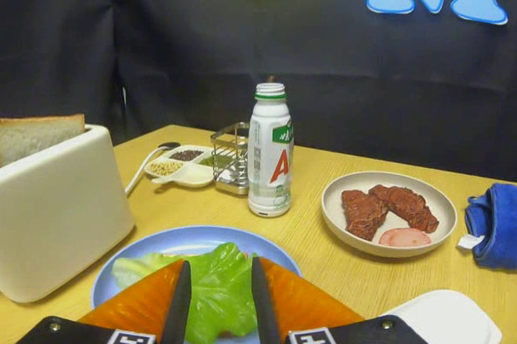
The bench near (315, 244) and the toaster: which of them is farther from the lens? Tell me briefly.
The bench is deeper.
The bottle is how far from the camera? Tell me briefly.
35.4 cm from the camera.
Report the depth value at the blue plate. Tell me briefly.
I'd say 31.4 cm.
